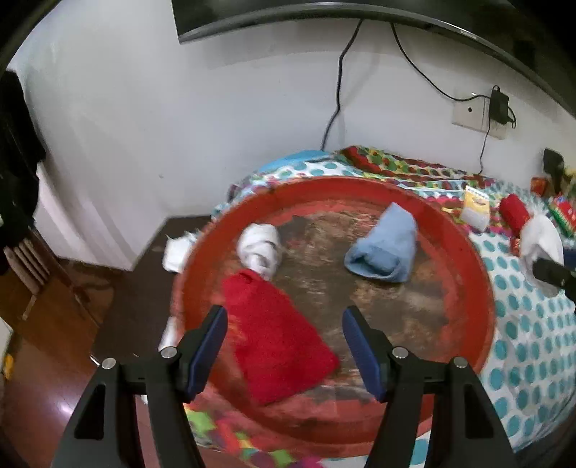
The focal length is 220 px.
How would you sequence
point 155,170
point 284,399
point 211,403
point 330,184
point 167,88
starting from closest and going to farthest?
point 211,403 < point 284,399 < point 330,184 < point 167,88 < point 155,170

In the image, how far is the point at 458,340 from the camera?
15.0 centimetres

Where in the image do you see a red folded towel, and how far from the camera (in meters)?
(277,338), 0.149 meters

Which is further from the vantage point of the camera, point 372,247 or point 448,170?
point 448,170

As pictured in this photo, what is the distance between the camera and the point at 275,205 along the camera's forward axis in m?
0.312

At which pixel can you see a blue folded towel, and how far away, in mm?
(383, 252), 202 mm

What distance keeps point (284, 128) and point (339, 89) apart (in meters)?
0.143

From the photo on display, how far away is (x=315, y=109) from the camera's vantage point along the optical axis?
371 mm

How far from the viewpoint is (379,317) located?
188 millimetres

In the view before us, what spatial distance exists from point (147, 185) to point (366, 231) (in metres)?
0.634

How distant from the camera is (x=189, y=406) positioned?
145 mm

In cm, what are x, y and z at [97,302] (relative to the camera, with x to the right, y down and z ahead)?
(-109.8, 31.6, 92.3)

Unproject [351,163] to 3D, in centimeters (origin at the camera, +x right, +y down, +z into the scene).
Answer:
(12.9, -16.2, 38.8)

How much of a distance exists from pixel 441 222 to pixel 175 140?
0.576 metres

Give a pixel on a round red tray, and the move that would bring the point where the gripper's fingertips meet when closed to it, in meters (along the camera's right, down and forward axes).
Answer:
[468,252], offset (0.209, -0.030, 0.054)

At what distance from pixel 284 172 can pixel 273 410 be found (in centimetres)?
33.7

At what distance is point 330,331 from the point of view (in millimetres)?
186

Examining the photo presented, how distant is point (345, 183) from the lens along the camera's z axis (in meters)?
0.304

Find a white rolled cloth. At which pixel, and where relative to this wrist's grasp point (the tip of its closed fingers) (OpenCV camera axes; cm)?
(261,247), offset (-2.2, -3.6, 8.9)

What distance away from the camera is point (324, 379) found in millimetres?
153

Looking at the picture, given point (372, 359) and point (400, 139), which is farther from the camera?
point (400, 139)

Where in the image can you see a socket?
(472, 112)
